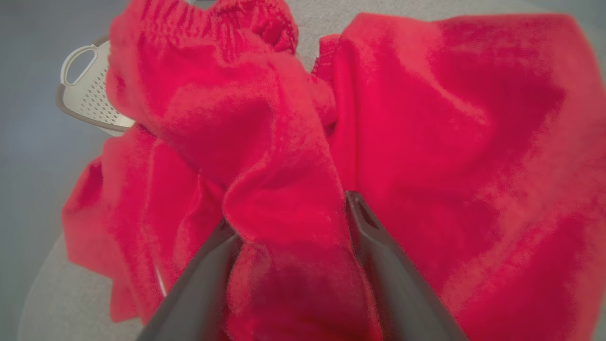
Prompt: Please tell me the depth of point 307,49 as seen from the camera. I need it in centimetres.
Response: Looks like 17.4 cm.

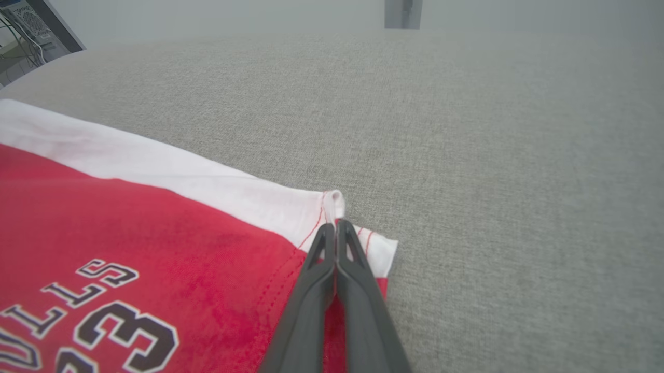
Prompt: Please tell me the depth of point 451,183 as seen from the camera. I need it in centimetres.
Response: Looks like 12.6 cm.

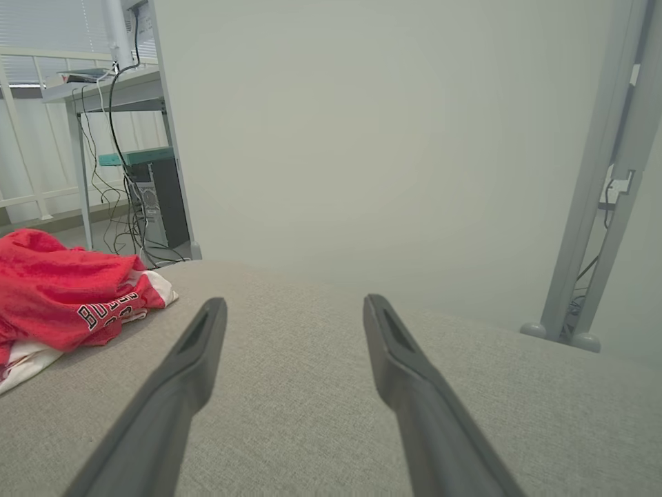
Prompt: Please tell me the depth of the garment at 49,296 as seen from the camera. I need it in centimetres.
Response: Looks like 28.1 cm.

